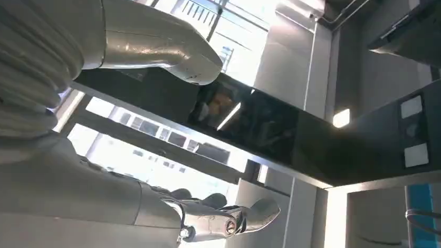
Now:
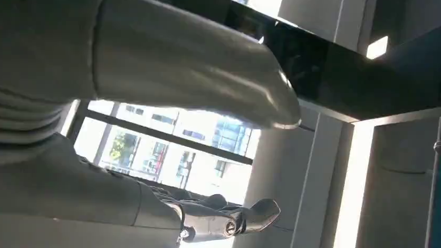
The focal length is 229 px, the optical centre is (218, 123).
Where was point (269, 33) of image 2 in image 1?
[245, 100]
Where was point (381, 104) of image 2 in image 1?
[352, 171]
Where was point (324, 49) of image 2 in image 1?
[295, 117]
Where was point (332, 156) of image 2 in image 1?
[309, 224]
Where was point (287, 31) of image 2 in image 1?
[262, 98]
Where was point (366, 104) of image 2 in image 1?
[338, 171]
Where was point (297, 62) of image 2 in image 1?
[271, 128]
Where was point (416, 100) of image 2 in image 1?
[383, 169]
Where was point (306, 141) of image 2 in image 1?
[282, 206]
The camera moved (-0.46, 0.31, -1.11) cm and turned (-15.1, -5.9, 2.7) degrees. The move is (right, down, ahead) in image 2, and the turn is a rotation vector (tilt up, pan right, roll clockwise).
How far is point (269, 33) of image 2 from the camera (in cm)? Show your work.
In image 1: (245, 100)
Lens distortion: small
With the camera's turn undone = (245, 100) rotated by (15.1, 5.9, -2.7) degrees = (269, 33)
Shift in x = 269 − 269 = 0 px, too small to triangulate
Estimated depth ≈ 46.0 cm
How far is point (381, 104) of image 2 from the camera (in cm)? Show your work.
In image 1: (352, 171)
Lens distortion: small
With the camera's turn undone = (352, 171) rotated by (15.1, 5.9, -2.7) degrees = (384, 104)
Shift in x = 384 − 381 = 3 px, too small to triangulate
Estimated depth ≈ 45.3 cm
